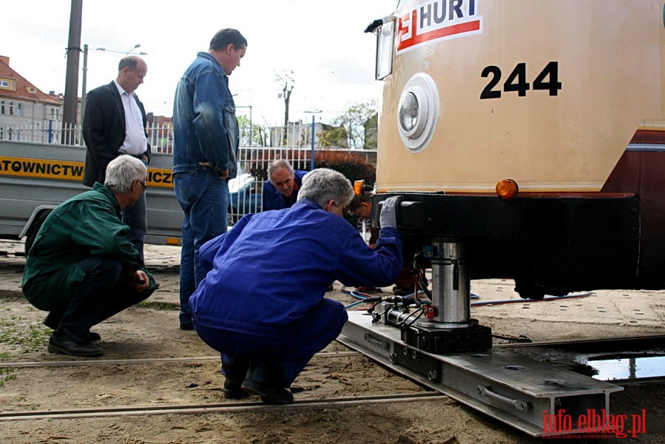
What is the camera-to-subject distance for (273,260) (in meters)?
2.96

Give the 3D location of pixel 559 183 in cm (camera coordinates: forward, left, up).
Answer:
(307, -104, 18)

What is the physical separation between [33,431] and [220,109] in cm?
259

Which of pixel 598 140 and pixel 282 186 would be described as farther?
pixel 282 186

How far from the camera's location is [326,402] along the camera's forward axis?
3230 mm

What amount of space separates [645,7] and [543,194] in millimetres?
976

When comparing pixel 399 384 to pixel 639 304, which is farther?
pixel 639 304

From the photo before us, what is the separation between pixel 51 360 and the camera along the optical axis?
3918mm

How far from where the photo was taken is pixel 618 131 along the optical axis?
306 cm

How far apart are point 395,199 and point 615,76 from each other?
3.84ft

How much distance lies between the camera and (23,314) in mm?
5281

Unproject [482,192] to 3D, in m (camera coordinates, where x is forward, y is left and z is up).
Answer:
(3.19, -0.71, 0.14)

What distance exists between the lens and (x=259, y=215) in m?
3.35

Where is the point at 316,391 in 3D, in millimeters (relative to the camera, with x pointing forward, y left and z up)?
(3471, 80, -872)

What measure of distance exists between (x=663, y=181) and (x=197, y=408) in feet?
7.79

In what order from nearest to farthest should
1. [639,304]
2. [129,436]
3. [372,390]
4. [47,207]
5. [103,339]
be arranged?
[129,436] < [372,390] < [103,339] < [639,304] < [47,207]

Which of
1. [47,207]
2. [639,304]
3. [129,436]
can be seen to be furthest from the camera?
[47,207]

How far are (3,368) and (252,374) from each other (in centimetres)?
153

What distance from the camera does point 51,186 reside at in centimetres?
810

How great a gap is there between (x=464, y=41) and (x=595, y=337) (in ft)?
9.03

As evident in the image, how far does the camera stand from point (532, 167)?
3104 millimetres

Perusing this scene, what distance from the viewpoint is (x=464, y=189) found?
3.24 meters

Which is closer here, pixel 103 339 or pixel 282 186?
pixel 103 339
